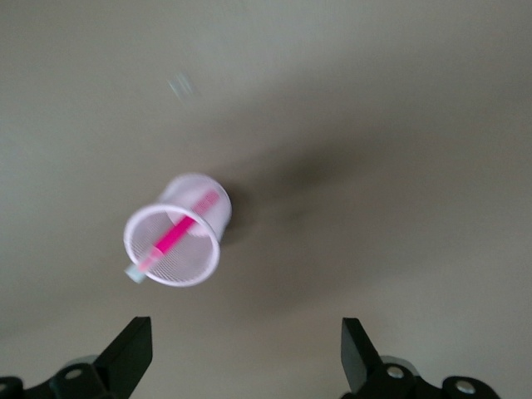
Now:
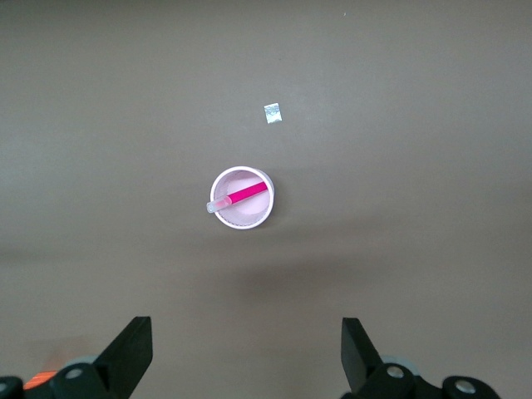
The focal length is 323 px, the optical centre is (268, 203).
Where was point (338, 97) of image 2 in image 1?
[276, 30]
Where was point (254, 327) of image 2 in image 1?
[263, 343]
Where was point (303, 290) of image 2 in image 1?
[307, 297]
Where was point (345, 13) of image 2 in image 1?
out of view
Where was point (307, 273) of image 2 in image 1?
[307, 278]
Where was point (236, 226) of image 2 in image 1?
[185, 276]
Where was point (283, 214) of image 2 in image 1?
[252, 221]
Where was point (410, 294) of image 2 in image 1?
[446, 271]
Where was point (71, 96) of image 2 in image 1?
out of view
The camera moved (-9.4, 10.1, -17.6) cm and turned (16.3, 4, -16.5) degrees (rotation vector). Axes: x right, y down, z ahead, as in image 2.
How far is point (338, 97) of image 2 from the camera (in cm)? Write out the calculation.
Same point in image 1: (276, 30)
Lens distortion: small
With the camera's turn undone = (276, 30) rotated by (-16.3, -4, 16.5) degrees = (285, 140)
Disparity in x = 285 - 338 = -53 px
Pixels from centre = 285 - 268 = 17 px
Depth = (focal length · move right - pixels from centre · move ahead) / disparity = (323 · (-9.4) - 17 · (-17.6)) / (-53) = (-3036.2 - (-299.2)) / (-53) = -2737 / (-53) = 51.6 cm
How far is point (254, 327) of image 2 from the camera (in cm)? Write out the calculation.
Same point in image 1: (263, 343)
Lens distortion: small
With the camera's turn undone = (263, 343) rotated by (-16.3, -4, 16.5) degrees = (175, 459)
Disparity in y = 459 - 327 = 132 px
Pixels from centre = 459 - 203 = 256 px
Depth = (focal length · move down - pixels from centre · move ahead) / disparity = (323 · 10.1 - 256 · (-17.6)) / 132 = (3262.3 - (-4505.6)) / 132 = 7767.9 / 132 = 58.8 cm
